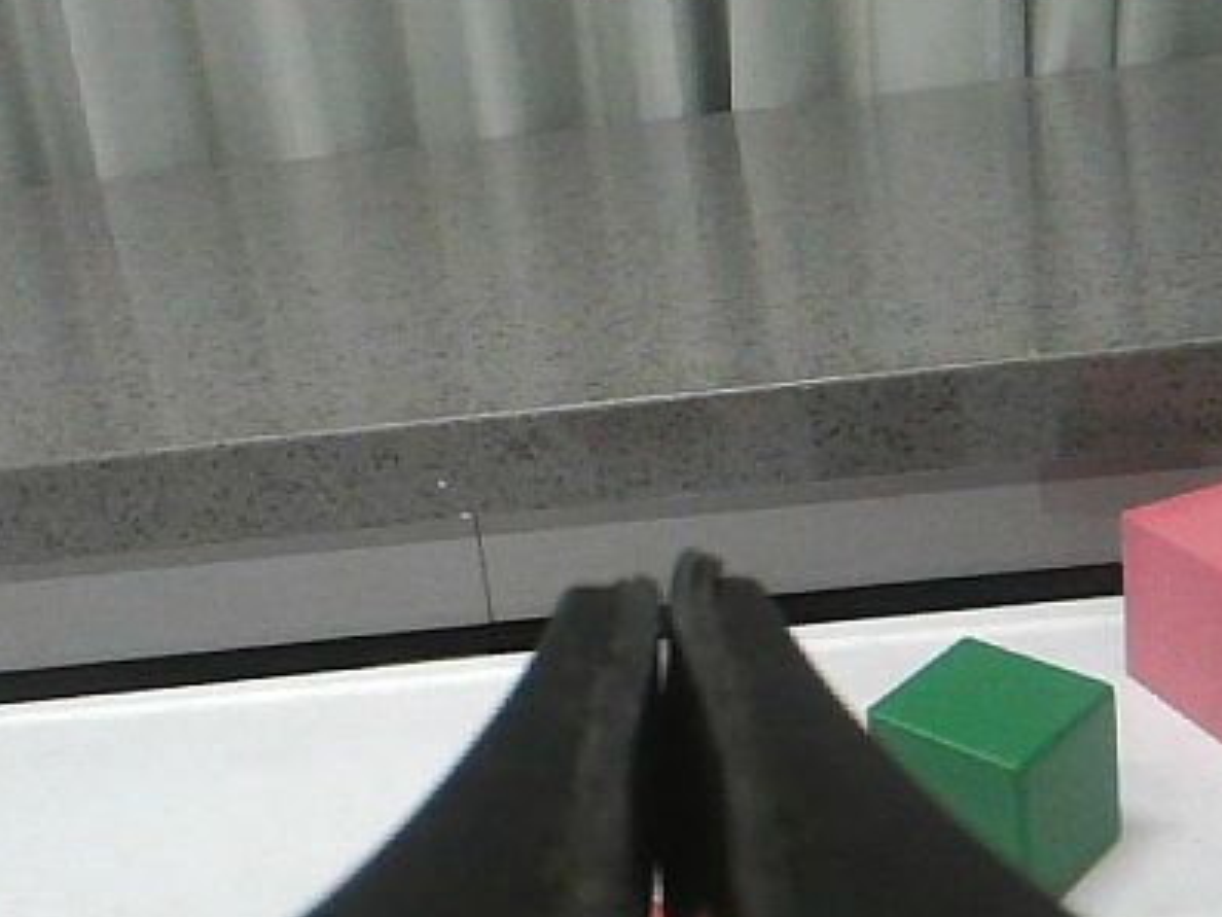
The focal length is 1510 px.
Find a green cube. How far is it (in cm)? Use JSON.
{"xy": [1010, 736], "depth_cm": 40.3}
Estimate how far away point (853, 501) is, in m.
0.566
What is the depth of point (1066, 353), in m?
0.534
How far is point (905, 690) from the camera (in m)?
0.430
